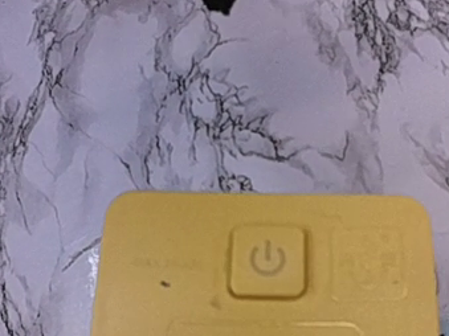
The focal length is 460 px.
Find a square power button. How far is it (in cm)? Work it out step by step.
Position in the image: (268, 253)
Edge pixels: (232, 261), (305, 261)
Span in pixels = 305 − 232 = 73 px
Actual span ≈ 1.2 cm
Depth = focal length × actual span / span in pixels = 460 × 1.2 / 73 = 7.6 cm
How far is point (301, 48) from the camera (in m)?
0.258
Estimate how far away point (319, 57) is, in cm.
25.2
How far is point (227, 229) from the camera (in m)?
0.077
